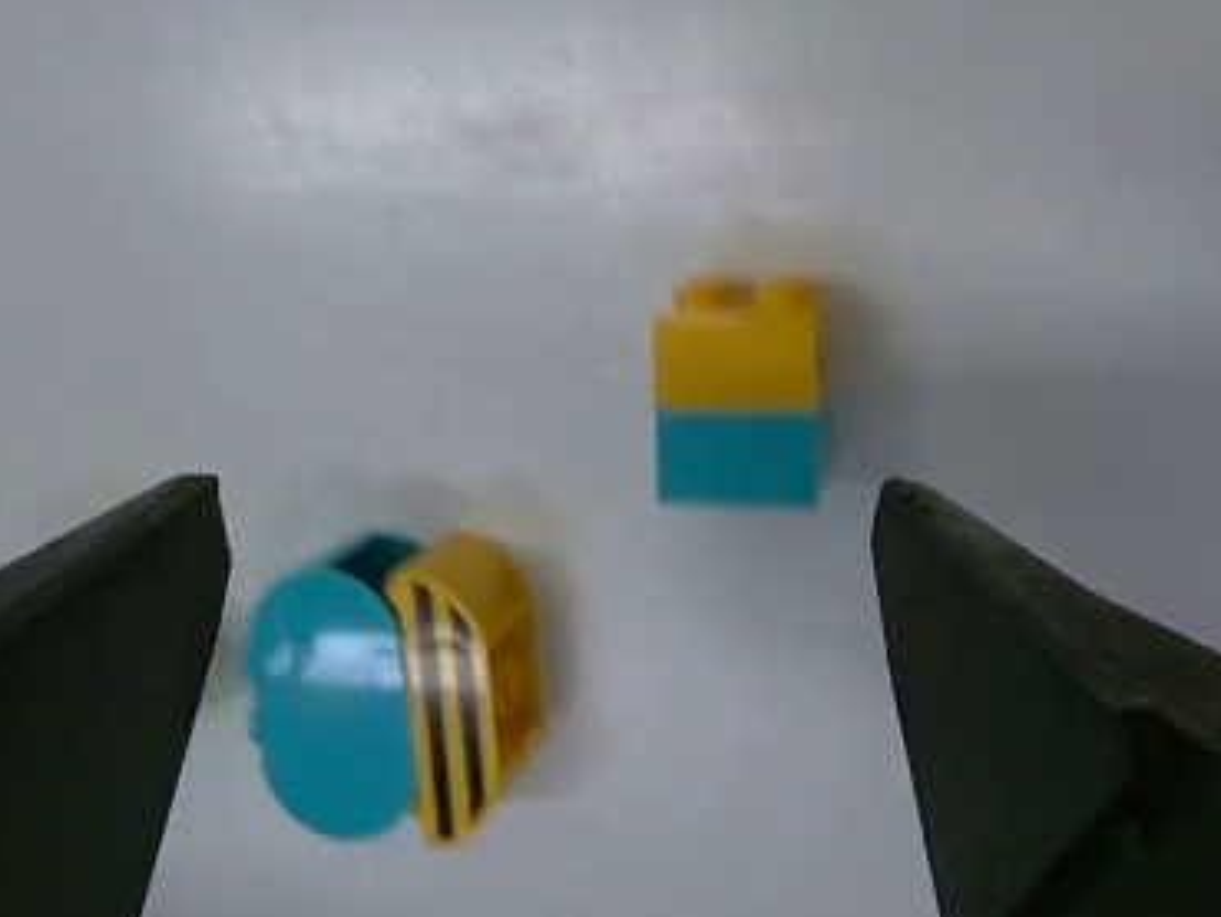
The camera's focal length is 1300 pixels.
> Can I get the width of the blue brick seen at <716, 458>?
18 millimeters
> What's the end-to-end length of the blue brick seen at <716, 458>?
32 millimeters
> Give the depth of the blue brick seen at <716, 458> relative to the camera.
256 millimeters
